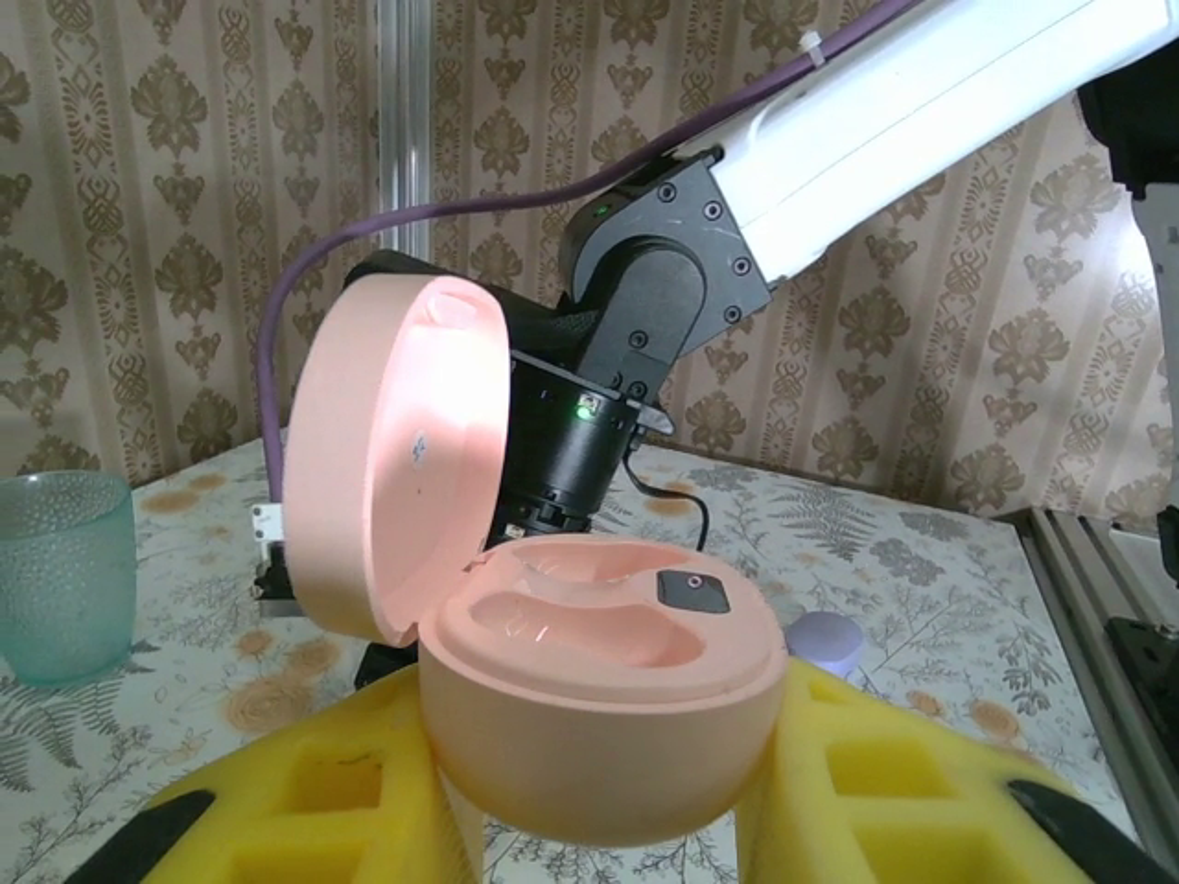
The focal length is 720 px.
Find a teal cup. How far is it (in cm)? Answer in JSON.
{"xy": [67, 538], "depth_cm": 33.9}
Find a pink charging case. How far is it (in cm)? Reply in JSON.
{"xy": [603, 689], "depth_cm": 6.0}
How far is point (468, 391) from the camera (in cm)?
9.9
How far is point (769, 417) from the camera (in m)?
0.781
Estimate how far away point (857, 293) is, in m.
0.710
